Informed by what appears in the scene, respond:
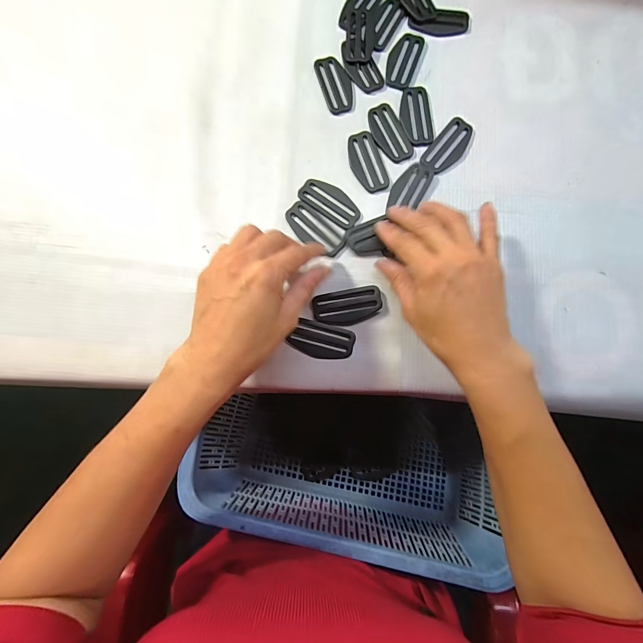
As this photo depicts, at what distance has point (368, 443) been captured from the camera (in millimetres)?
453

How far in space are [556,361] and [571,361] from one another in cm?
1.3

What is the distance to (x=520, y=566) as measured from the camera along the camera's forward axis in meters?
0.261

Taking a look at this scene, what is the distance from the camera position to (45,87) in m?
0.323

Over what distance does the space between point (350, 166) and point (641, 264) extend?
274 mm

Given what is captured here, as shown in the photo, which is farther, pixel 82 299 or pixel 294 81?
pixel 294 81

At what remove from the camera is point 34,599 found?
20.4 cm

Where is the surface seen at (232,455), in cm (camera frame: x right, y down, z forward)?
(-11.0, 16.6, 42.6)

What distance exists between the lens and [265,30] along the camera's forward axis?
0.344 metres

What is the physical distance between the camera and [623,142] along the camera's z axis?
32.2 cm

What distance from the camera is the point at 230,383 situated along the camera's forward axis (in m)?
0.225

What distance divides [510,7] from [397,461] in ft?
1.699

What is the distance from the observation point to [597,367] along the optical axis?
0.295 m

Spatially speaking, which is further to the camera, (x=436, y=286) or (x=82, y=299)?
(x=82, y=299)

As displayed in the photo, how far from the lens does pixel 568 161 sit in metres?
0.320

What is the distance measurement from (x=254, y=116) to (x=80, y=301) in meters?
0.234

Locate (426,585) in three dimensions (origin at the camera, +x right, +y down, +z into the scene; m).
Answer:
(0.107, 0.270, 0.350)

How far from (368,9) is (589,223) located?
11.78 inches

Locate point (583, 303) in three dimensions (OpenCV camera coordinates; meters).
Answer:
(0.229, -0.016, 0.299)

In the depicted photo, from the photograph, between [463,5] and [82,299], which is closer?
[82,299]

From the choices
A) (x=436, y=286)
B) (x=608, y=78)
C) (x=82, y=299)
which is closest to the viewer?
(x=436, y=286)

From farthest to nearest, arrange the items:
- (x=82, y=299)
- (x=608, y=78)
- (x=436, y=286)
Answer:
(x=608, y=78), (x=82, y=299), (x=436, y=286)

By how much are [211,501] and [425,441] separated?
0.892ft
